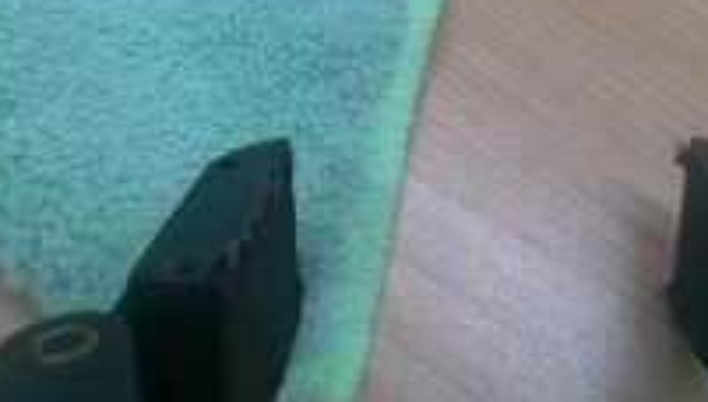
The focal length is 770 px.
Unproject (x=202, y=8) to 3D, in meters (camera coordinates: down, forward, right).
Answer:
(-0.028, 0.113, -0.022)

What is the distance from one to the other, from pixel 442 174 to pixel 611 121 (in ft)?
0.091

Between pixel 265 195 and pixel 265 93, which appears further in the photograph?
pixel 265 93

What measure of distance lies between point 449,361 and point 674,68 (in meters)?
0.058

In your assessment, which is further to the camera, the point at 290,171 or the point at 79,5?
the point at 79,5

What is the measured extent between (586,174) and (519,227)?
1.3cm

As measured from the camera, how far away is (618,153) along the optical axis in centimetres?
11.3

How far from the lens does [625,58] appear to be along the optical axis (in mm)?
118

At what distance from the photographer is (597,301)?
106mm

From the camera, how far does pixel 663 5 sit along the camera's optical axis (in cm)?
12.1

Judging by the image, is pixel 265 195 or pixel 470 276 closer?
pixel 265 195

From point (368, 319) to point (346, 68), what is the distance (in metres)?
0.034

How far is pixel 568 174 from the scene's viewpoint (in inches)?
4.43

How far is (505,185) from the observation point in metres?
0.113

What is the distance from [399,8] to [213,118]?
3.1 cm

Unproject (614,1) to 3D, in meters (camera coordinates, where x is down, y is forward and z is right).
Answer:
(-0.033, 0.122, 0.043)

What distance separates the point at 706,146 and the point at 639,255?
2.7 centimetres

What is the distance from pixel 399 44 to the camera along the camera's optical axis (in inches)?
4.22

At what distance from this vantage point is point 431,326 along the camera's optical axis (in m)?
0.107

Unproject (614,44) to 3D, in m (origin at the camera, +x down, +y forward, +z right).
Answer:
(-0.025, 0.120, 0.042)

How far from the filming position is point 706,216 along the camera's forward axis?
81 mm
